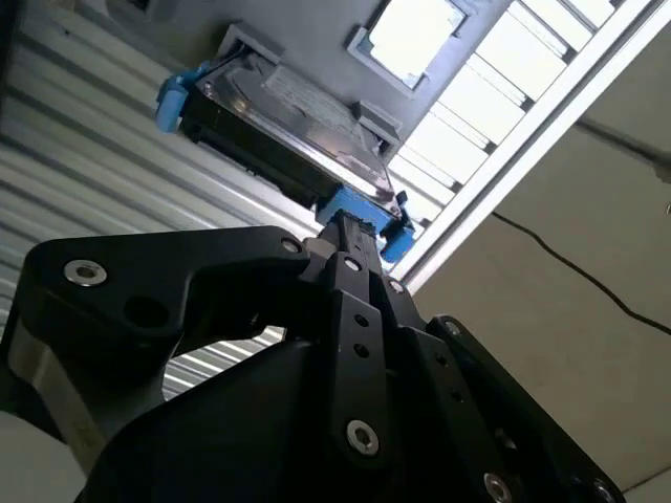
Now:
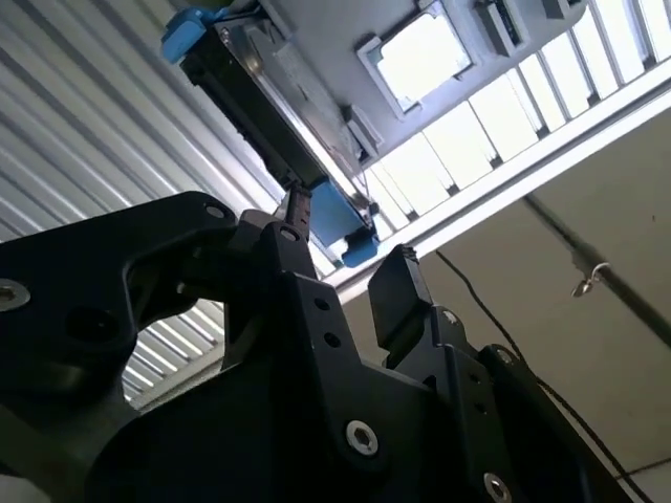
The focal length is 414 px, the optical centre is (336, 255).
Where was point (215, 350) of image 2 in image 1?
hidden
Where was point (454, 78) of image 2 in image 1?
[453, 36]
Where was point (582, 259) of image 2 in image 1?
[665, 170]
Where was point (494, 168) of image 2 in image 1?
[526, 111]
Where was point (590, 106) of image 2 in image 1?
[615, 8]
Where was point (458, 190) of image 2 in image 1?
[496, 146]
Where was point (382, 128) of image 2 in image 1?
[396, 112]
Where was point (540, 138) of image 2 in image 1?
[568, 63]
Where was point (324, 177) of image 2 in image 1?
[339, 186]
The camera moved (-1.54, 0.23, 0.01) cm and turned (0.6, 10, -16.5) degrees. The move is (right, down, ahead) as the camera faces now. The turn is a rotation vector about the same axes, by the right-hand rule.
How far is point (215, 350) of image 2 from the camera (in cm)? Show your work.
In image 1: hidden, so can't triangulate
Estimated depth ≈ 44.0 cm
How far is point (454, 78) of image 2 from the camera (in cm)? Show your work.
In image 1: (453, 36)
Lens distortion: small
Without the rotation = (453, 36) rotated by (-0.6, -10, 16.5) degrees = (432, 81)
Parallax in x = 432 - 454 = -22 px
Pixels from centre = 432 - 336 = 96 px
Depth = (focal length * move right - pixels from centre * move ahead) / parallax = (414 * (-1.54) - 96 * 0.01) / (-22) = (-637.56 - 0.96) / (-22) = -638.52 / (-22) = 29.0 cm
